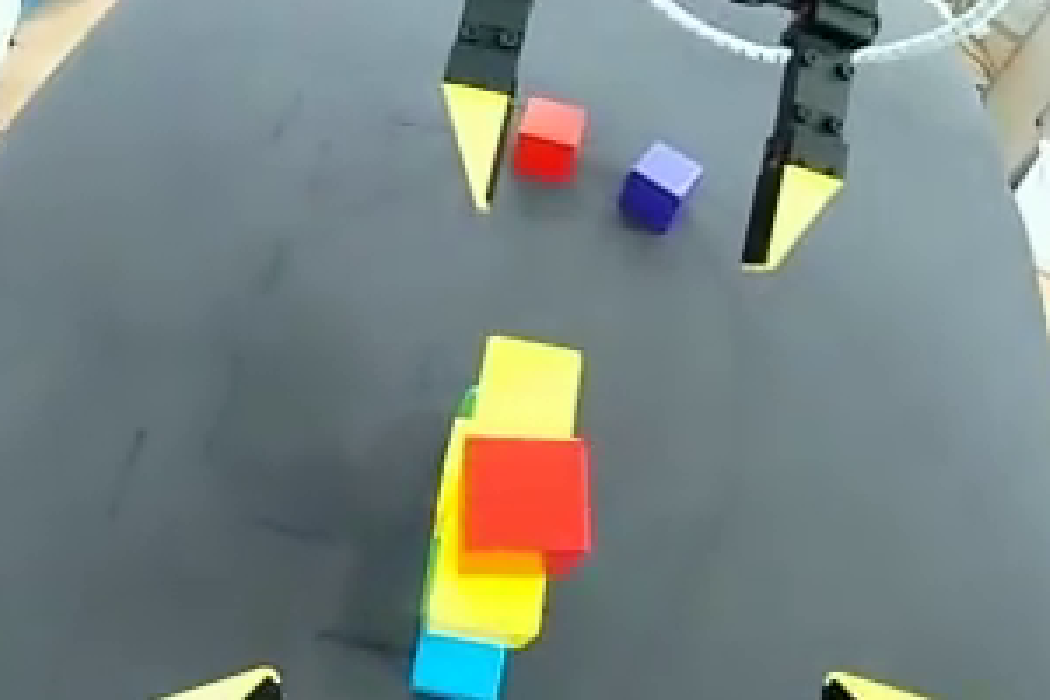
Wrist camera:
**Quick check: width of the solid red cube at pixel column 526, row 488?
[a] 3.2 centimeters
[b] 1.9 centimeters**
[a]

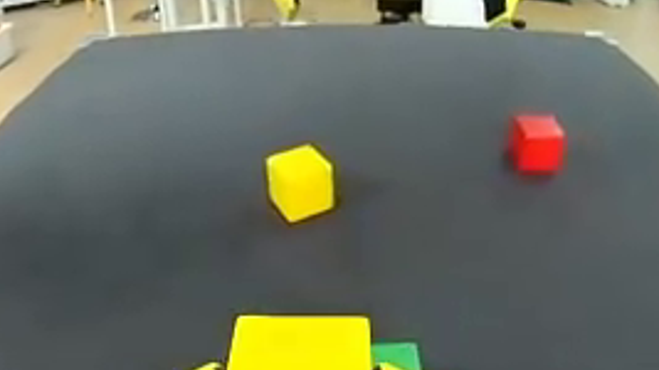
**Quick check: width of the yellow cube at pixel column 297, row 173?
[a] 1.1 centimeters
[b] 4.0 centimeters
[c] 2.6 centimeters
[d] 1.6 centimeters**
[b]

